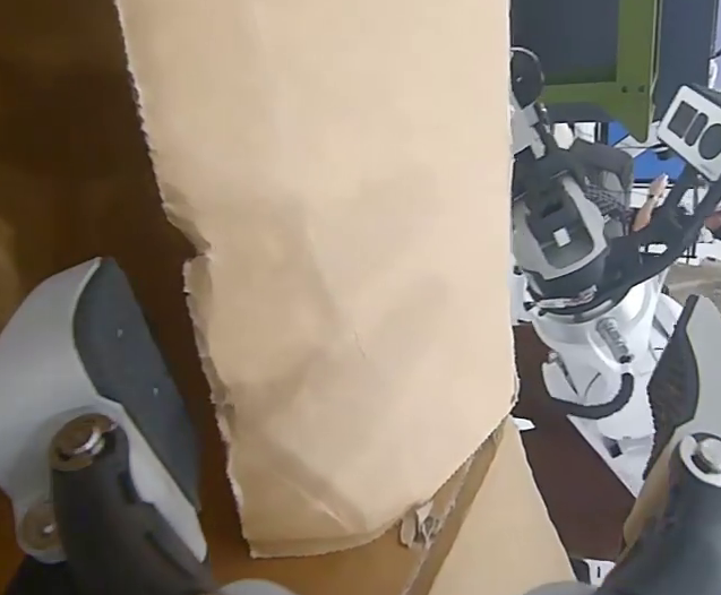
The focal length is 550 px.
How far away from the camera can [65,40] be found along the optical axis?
0.198 m

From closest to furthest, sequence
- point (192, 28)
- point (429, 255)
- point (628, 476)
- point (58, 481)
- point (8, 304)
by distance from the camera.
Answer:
point (58, 481) < point (192, 28) < point (429, 255) < point (8, 304) < point (628, 476)

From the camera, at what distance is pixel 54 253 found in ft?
0.679

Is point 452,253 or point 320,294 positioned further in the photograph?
point 452,253

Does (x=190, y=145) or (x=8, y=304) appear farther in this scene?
(x=8, y=304)

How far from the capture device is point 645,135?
81.3cm

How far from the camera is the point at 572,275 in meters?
0.290

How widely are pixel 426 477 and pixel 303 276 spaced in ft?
0.277

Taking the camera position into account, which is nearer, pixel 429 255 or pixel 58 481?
pixel 58 481

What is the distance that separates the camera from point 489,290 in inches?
6.97

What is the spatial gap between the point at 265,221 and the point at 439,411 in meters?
0.088

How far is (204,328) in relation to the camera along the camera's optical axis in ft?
0.365

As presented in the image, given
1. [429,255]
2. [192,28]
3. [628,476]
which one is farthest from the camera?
[628,476]

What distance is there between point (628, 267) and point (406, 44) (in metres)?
0.232

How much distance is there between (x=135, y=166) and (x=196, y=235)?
0.142 metres

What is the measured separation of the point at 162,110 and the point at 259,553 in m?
0.118

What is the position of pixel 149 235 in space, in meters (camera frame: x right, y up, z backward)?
(-0.088, 0.026, -0.233)

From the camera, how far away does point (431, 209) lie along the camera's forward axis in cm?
14.8

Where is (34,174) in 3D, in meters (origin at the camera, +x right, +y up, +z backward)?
(-0.115, 0.043, -0.197)

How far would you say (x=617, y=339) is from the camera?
1.022 ft

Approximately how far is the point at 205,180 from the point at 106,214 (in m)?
0.137

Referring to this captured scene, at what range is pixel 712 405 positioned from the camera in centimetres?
8.7

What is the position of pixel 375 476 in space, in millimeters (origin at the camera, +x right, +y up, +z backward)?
(4, -50, -154)
